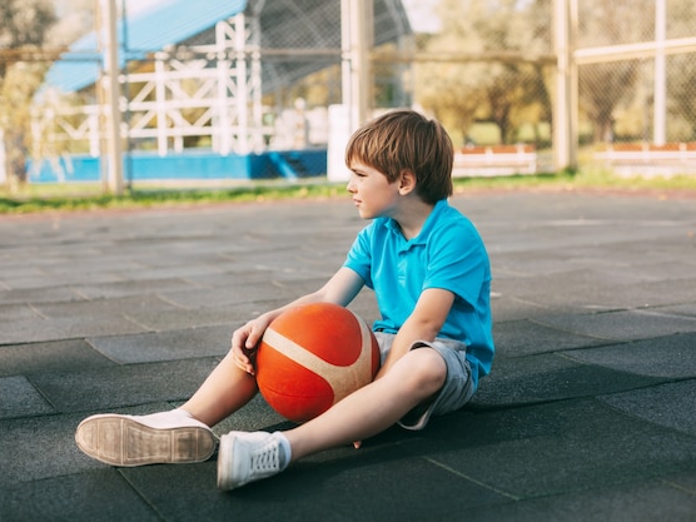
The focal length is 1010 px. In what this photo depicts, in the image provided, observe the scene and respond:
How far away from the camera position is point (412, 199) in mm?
3311

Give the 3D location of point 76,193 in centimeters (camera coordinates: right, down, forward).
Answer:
(-421, -105, 1563)

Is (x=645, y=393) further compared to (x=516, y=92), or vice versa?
(x=516, y=92)

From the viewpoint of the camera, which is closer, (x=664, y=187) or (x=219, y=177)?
(x=664, y=187)

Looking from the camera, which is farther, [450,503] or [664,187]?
[664,187]

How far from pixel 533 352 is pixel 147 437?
6.55 feet

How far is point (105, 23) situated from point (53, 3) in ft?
86.3

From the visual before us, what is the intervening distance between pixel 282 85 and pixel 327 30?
2.14 meters

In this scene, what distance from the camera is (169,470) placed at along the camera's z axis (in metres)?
2.85

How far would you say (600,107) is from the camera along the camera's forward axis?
27.1 metres

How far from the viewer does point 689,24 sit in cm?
2617

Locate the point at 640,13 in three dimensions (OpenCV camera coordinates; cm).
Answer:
(689, -585, 2376)

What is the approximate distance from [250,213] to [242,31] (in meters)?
8.91

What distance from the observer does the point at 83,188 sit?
731 inches

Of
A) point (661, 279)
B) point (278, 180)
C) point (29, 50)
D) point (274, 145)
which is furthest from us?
point (274, 145)

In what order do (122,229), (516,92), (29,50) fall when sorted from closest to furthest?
(122,229) → (29,50) → (516,92)

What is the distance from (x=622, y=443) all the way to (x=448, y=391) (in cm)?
53

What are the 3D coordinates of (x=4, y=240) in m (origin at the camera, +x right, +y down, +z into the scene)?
(-3.50, -0.20, 10.25)

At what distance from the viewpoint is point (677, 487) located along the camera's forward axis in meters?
2.56

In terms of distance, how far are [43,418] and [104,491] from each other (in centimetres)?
87

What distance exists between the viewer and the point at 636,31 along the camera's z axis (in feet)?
76.6

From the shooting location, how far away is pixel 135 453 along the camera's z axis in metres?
2.86

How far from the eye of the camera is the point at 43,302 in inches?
242
